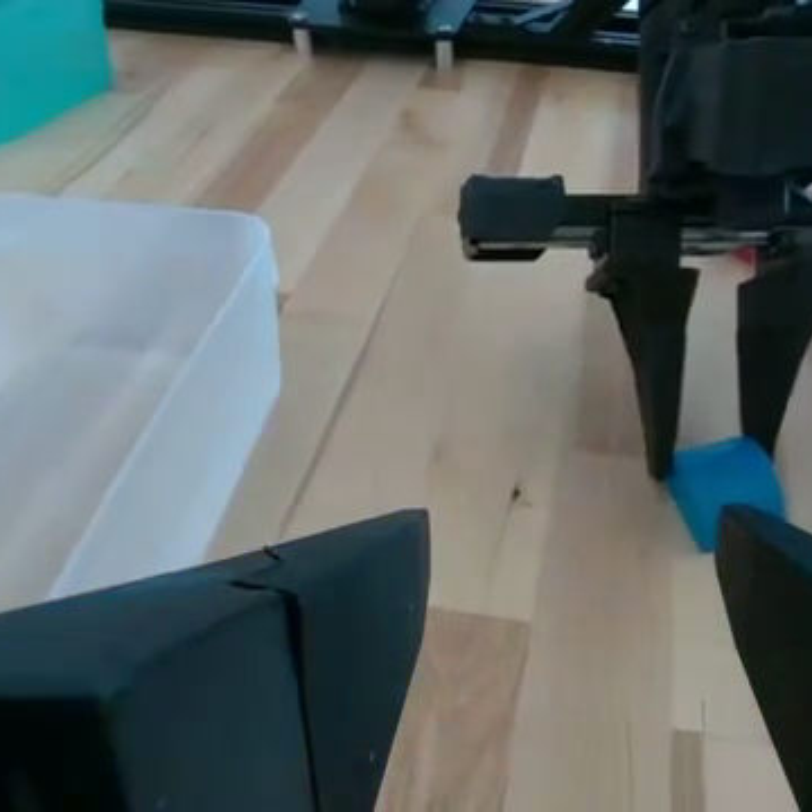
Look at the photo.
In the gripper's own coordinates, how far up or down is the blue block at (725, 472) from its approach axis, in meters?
down: 0.051 m
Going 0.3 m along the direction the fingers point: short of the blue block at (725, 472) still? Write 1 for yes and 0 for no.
0
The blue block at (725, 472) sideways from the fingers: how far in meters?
right: 0.067 m
